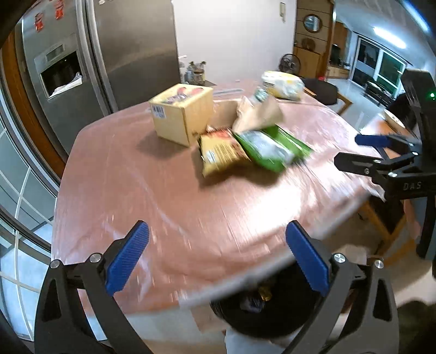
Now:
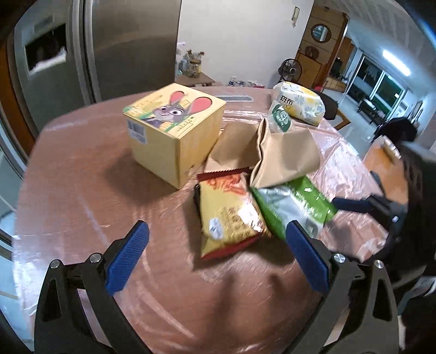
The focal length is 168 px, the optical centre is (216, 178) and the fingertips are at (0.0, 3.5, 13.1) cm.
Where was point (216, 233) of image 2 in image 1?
[211, 158]
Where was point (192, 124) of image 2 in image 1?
[191, 100]
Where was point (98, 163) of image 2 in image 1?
[131, 141]
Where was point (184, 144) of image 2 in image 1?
[187, 112]
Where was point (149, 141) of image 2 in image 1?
[167, 115]
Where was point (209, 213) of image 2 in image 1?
[206, 149]
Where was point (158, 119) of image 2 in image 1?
[171, 101]
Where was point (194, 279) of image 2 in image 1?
[199, 194]
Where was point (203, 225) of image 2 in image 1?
[202, 155]
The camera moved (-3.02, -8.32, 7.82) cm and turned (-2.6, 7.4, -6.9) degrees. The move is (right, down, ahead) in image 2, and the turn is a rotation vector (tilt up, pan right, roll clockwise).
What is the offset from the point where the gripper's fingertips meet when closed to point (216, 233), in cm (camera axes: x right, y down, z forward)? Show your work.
In image 1: (211, 158)
Lens distortion: small
With the camera's turn undone = (211, 158) rotated by (2.6, -7.4, 6.9) degrees = (192, 148)
Parallax in y = 148 - 233 = -85 px
Pixels from centre = 148 - 178 = -30 px
Depth = (focal length * move down - pixels from centre * move ahead) / parallax = (168 * (-8.32) - (-30) * 7.82) / (-85) = (-1397.76 - (-234.6)) / (-85) = -1163.16 / (-85) = 13.7 cm
Right of the camera: about 0.0 cm
Down from the camera: about 4.7 cm
From the fingertips = (right, down, depth) - fingertips = (0.0, 4.7, 13.7) - (0.0, 3.5, 13.1) = (0.0, 1.2, 0.6) cm
Between the fingers? maybe
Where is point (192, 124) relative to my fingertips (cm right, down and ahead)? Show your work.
In image 1: (191, 100)
Lens distortion: too large to triangulate
Depth: about 13.6 cm
Right of the camera: about -2.0 cm
Down from the camera: about -4.6 cm
From the fingertips = (right, down, depth) - fingertips = (-2.0, -4.6, 13.6) - (0.0, 3.5, 13.1) = (-2.0, -8.1, 0.5) cm
Between the fingers? no
